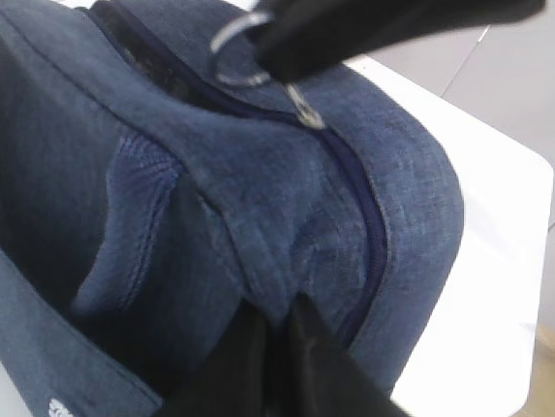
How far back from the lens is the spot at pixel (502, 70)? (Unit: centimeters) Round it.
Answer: 82 cm or so.
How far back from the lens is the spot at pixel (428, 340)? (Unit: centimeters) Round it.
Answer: 37 cm or so.
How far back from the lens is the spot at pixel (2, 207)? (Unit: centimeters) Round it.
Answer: 16 cm or so.
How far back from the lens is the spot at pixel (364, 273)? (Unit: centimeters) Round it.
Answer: 12 cm or so.
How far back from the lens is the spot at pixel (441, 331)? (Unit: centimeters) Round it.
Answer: 38 cm or so.
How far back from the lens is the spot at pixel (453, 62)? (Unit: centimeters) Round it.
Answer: 82 cm or so.
